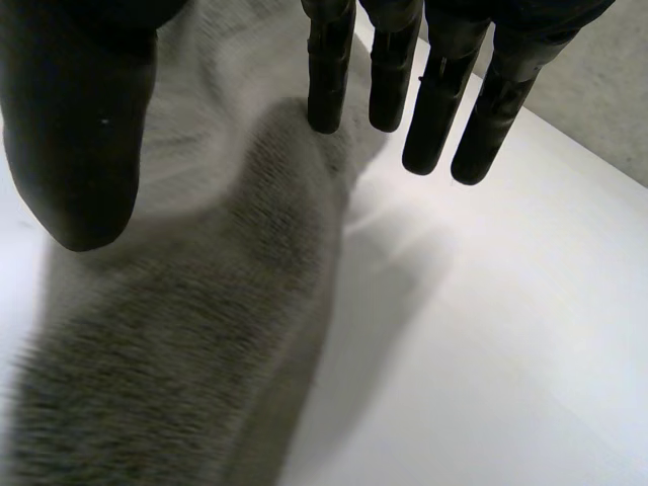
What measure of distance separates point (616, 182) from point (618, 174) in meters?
0.03

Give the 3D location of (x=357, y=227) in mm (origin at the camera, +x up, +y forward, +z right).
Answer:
(10, 326, 30)

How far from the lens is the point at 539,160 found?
1.649ft

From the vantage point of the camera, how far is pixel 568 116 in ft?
1.95

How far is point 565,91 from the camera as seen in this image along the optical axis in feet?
1.92

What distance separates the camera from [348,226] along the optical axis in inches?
12.73

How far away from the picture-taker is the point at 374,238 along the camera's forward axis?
0.32 metres

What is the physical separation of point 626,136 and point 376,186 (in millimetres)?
445

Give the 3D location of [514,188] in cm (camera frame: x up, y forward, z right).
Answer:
(5.6, 43.5, 21.3)

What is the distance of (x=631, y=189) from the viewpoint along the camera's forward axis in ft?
1.78

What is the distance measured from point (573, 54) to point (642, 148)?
16.5cm

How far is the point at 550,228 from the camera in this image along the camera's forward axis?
40.8cm

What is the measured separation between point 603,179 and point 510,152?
15.5 centimetres

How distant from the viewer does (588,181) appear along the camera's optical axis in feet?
1.68

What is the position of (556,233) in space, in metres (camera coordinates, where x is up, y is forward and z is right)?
(0.006, 0.406, 0.241)

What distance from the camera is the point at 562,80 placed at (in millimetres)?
582
